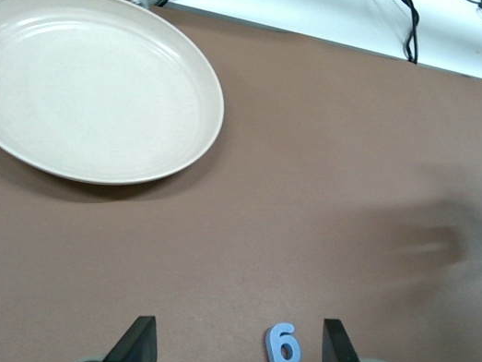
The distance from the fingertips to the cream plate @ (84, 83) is 257 millimetres.
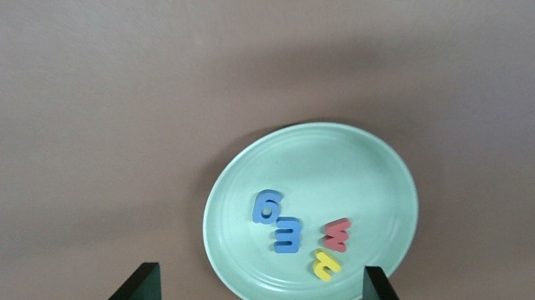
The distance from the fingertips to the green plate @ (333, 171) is 177 millimetres.
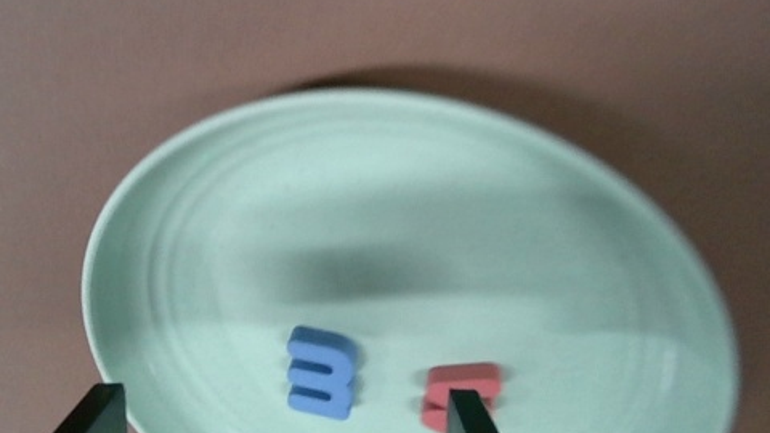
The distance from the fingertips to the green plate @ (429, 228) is 70 millimetres.
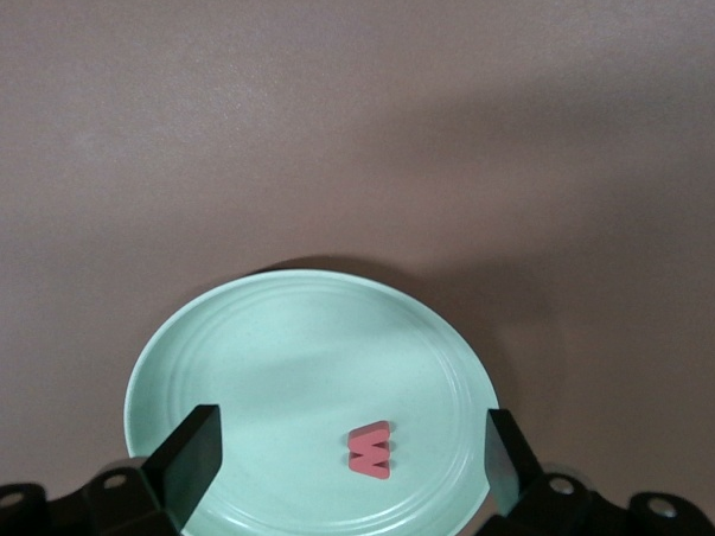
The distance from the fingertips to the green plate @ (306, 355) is 94 millimetres.
